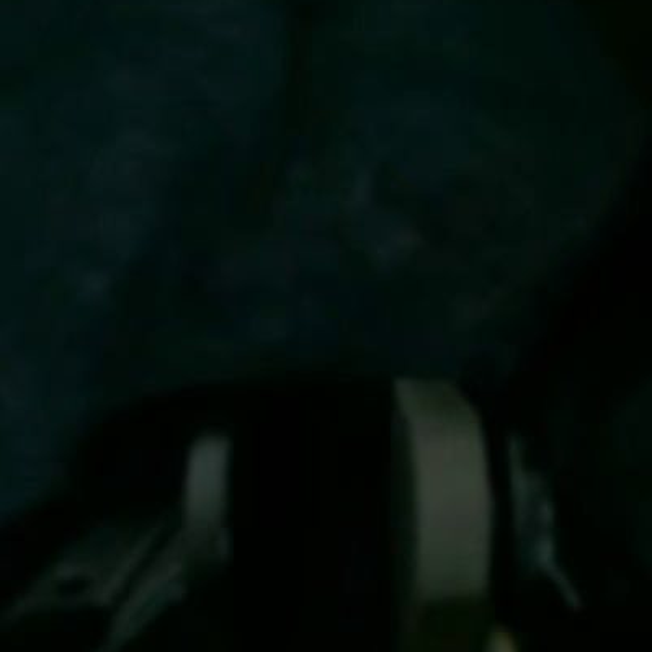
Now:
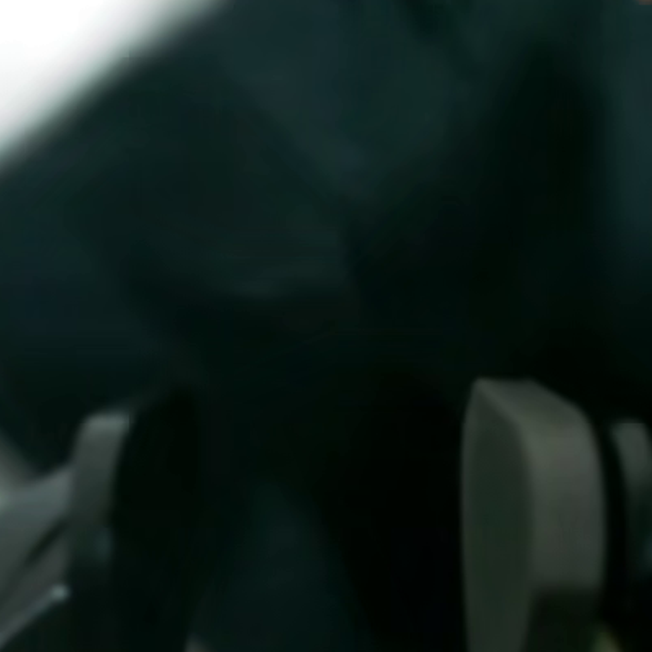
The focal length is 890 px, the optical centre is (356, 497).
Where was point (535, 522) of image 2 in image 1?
on the gripper
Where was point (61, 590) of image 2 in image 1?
on the gripper
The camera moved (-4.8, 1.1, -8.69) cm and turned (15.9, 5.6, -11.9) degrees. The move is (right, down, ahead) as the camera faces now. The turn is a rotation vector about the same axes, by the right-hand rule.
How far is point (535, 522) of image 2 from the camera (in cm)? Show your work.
In image 1: it moves with the camera, so can't triangulate
Depth: about 8.5 cm
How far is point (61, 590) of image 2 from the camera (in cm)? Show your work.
In image 1: it moves with the camera, so can't triangulate
Depth: about 8.5 cm
